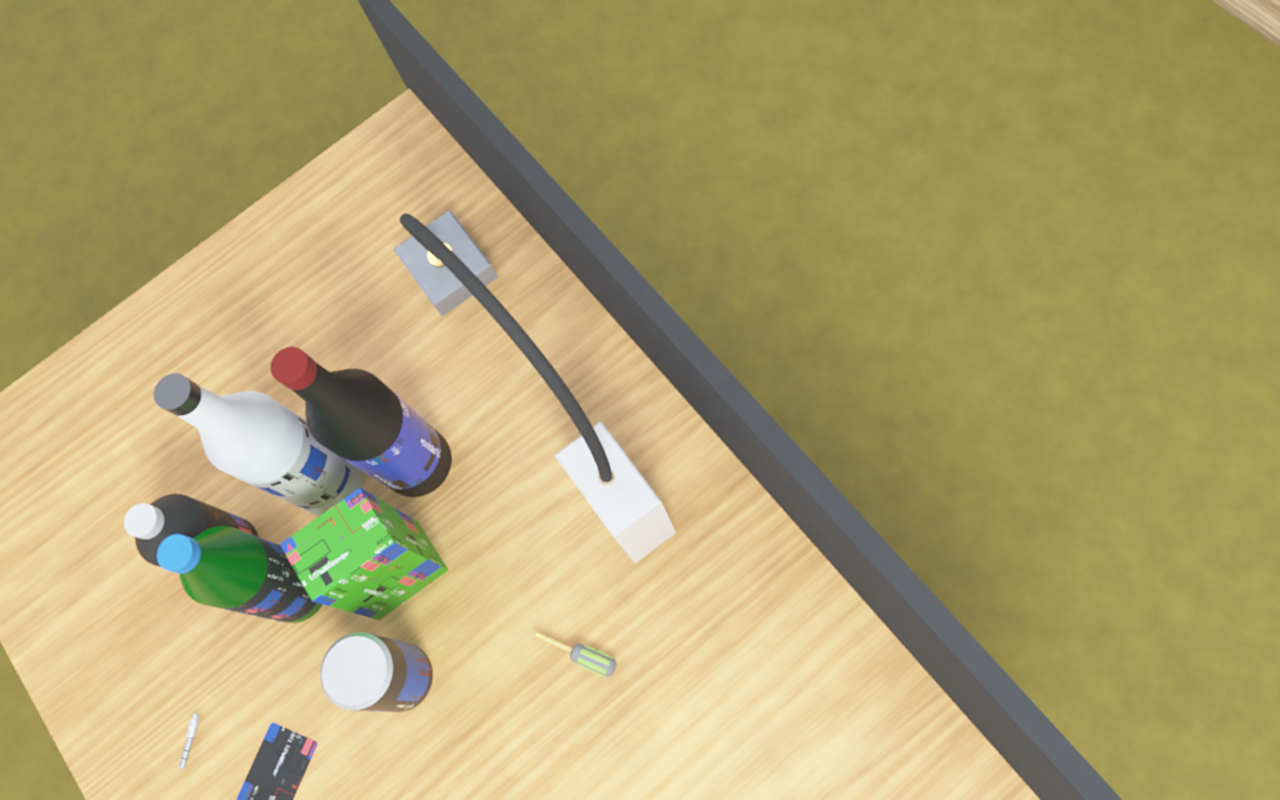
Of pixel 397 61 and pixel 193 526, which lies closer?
pixel 193 526

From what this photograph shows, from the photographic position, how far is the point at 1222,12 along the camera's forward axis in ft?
6.601

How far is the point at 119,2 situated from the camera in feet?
7.750

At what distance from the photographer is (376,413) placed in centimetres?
87.5

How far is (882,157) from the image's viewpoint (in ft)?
6.575

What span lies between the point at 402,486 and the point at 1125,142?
160.7cm

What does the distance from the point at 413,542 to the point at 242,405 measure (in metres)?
0.202

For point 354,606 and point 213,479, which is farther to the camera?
point 213,479

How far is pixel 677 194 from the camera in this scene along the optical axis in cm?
203.4

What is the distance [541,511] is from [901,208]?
3.971 ft

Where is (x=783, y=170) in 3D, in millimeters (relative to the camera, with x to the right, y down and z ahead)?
(285, -456, 2021)

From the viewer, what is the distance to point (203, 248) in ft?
3.874

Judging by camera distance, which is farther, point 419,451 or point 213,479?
point 213,479

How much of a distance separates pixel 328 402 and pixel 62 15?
208.9 cm

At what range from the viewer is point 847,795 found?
0.920 metres

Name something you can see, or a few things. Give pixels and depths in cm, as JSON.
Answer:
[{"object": "screwdriver", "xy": [585, 656], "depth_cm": 96.7}, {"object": "plug", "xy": [189, 739], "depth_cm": 99.9}]

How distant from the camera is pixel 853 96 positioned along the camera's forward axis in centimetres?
205.4

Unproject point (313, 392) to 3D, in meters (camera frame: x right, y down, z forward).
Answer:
(-0.259, -0.006, 0.808)
